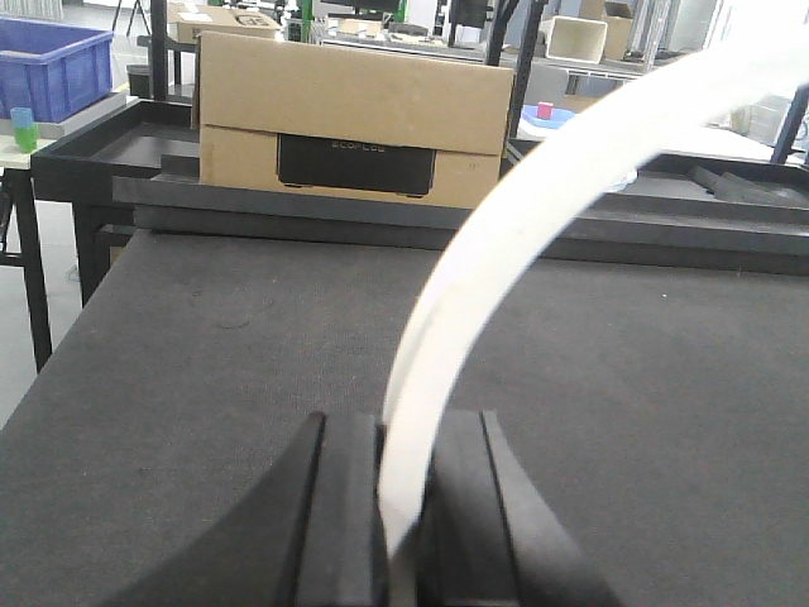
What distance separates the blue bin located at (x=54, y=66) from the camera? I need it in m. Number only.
1.394
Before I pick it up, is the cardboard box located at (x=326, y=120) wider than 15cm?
Yep.
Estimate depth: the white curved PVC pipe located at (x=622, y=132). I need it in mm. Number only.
87
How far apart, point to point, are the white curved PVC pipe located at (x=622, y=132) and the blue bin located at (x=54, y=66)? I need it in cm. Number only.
158.2
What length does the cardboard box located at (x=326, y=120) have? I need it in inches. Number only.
17.6
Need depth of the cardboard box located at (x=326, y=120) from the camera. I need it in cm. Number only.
91.5
